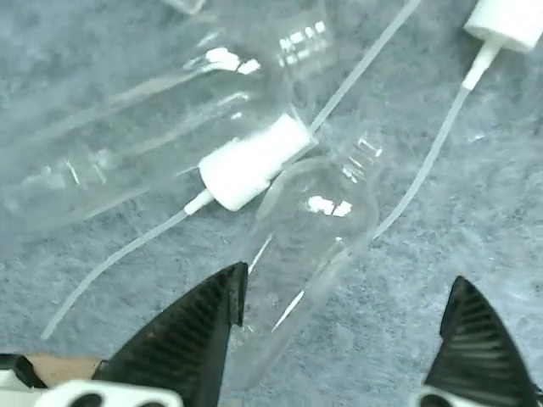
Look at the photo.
The point at x=403, y=58 or the uncapped bottle at x=310, y=230, which one's closer? Reply in plain English. -> Should be the point at x=403, y=58.
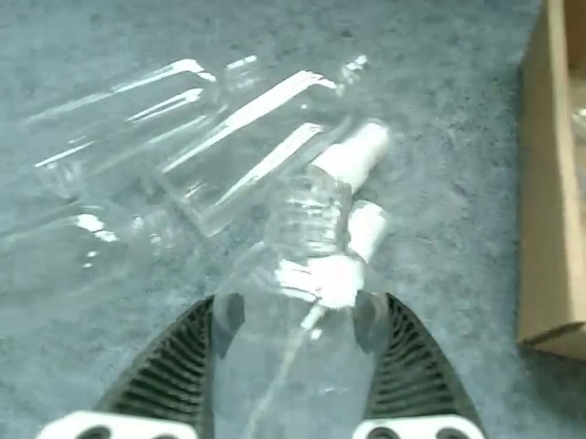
The point at x=482, y=397 or the point at x=418, y=38, which one's closer? Reply in plain English. -> Should be the point at x=482, y=397.
